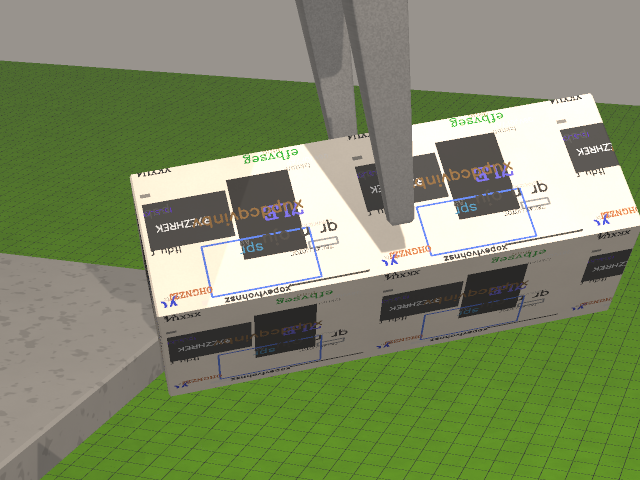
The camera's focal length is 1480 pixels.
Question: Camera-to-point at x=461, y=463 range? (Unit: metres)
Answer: Roughly 2.51 metres

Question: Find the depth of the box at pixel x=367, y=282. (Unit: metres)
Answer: Roughly 0.60 metres

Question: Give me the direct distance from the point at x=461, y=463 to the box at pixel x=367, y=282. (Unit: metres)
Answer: Roughly 1.96 metres

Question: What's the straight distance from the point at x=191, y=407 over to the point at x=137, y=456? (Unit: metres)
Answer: Roughly 0.22 metres

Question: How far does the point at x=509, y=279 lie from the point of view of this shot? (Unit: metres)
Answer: Roughly 0.63 metres

